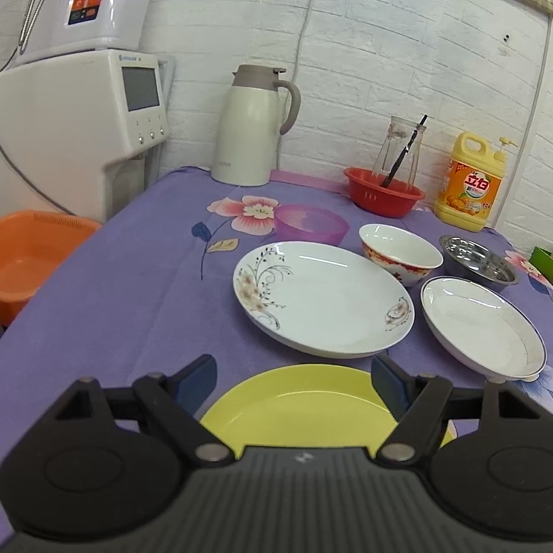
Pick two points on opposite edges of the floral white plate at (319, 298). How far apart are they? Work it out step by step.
Real size ≈ 17.2 cm
Edges: (233, 273), (411, 326)
Size in the image = sqrt((411 - 233)^2 + (326 - 273)^2) = 186 px
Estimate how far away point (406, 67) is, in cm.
60.4
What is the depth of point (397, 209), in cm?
62.0
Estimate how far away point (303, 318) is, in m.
0.299
